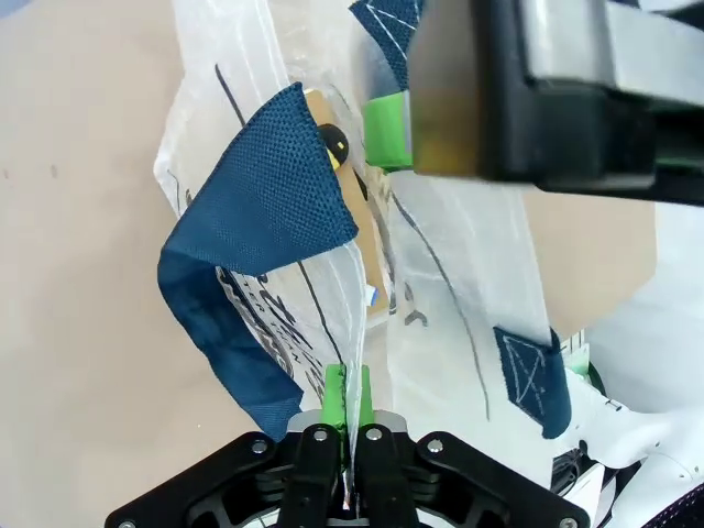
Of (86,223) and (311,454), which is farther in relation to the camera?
(86,223)

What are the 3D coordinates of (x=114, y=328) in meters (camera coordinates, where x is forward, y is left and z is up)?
(0.334, 0.217, -0.053)

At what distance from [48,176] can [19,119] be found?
0.225ft

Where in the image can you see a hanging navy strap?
(259, 209)

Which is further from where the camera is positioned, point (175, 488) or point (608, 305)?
point (608, 305)

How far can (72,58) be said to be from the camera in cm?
26.9

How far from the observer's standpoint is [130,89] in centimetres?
29.9

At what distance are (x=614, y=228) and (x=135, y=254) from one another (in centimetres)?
70.4

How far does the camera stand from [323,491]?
82 millimetres

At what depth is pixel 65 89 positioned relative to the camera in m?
0.275

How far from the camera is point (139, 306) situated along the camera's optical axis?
0.340 meters

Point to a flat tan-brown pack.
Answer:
[376,271]

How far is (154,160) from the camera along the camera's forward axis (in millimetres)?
321

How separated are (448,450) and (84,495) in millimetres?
457

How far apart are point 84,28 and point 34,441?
425 mm

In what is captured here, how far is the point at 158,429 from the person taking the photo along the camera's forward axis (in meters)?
0.365

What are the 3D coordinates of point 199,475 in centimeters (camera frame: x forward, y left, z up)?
(8.6, 3.6, -5.1)

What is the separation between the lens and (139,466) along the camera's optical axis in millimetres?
362

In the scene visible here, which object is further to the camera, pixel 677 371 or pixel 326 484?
pixel 677 371
